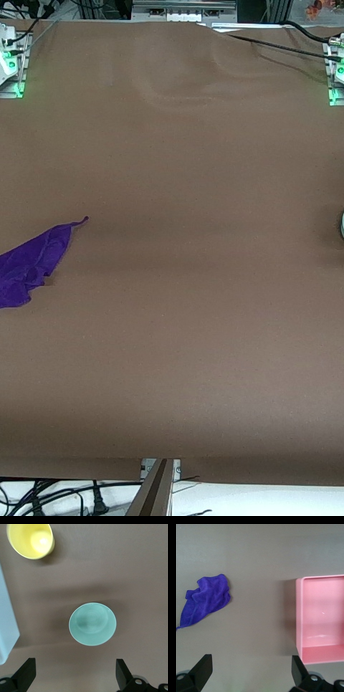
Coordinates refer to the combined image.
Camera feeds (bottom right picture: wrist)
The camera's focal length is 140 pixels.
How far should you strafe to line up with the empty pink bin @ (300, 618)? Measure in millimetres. Right by 149 mm.
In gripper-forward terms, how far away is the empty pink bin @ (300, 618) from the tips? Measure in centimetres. About 31.9 cm.
